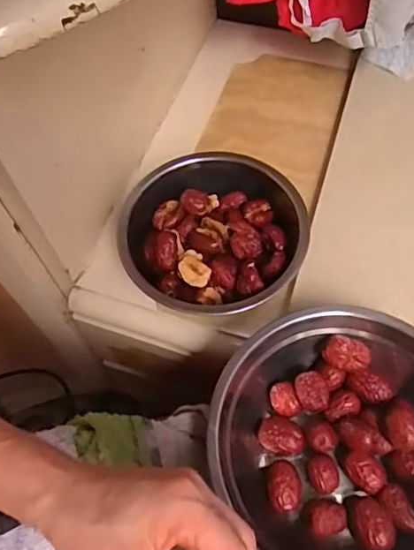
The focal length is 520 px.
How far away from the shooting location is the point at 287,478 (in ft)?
1.272

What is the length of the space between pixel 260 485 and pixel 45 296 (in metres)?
0.274

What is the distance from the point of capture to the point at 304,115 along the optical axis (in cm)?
60.1

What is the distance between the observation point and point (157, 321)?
0.492 m

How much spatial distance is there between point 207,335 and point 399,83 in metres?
0.387

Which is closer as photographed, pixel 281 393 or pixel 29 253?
pixel 281 393

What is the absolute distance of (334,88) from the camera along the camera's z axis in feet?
2.020

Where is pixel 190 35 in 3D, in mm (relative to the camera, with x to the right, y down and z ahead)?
(-20, -289, 606)

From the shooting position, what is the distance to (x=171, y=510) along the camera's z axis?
0.268 m

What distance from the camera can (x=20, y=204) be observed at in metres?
0.407

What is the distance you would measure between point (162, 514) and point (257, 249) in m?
0.257

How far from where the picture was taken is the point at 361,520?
37.3 centimetres

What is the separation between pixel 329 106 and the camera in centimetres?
60.5

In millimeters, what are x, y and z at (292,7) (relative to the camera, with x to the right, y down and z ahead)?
(91, -289, 538)

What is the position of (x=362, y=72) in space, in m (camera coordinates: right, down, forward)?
(0.188, -0.248, 0.615)

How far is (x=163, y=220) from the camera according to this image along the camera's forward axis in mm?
502

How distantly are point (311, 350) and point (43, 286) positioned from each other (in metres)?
0.266

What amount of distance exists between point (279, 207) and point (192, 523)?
0.317 metres

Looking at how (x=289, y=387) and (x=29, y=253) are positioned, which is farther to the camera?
(x=29, y=253)

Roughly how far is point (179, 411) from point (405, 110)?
16.87 inches
